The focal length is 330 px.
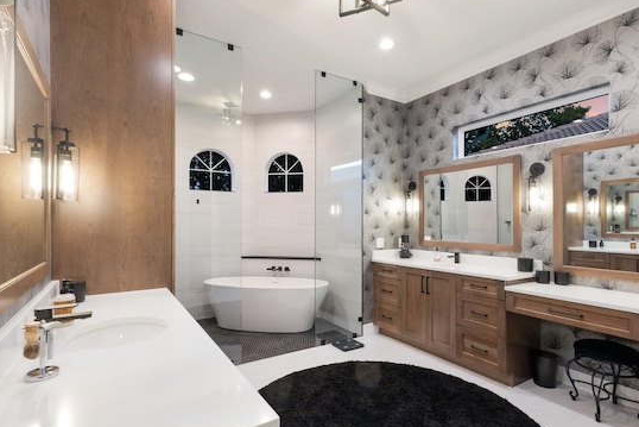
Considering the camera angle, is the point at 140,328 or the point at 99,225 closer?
the point at 140,328

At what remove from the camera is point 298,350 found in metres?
3.57

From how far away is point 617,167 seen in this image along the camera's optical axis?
99.1 inches

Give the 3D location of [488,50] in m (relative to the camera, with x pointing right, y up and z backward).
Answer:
(1.70, 1.63, -3.24)

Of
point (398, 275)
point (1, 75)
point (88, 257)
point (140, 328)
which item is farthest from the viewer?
point (398, 275)

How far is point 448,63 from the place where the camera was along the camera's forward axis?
3552 millimetres

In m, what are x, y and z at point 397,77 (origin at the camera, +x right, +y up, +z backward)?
(0.95, 1.65, -3.98)

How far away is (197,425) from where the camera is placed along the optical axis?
756mm

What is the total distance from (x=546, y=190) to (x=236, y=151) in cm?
303

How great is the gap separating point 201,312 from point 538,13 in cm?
395

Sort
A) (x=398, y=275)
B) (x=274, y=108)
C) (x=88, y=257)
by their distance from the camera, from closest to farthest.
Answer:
(x=88, y=257)
(x=398, y=275)
(x=274, y=108)

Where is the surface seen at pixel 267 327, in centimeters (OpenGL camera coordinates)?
(-62, -140, -414)

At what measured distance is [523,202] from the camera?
316 cm

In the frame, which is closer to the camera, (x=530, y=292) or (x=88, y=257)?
(x=88, y=257)

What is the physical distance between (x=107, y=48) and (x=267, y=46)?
1.59 meters

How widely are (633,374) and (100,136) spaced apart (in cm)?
401

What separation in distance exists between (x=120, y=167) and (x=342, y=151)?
251 cm

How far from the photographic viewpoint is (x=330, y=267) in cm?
410

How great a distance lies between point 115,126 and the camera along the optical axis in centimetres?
213

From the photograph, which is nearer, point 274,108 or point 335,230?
point 335,230

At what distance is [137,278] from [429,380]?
2.43m

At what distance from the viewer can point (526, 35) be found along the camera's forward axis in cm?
296

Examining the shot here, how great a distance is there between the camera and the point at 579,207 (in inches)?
107
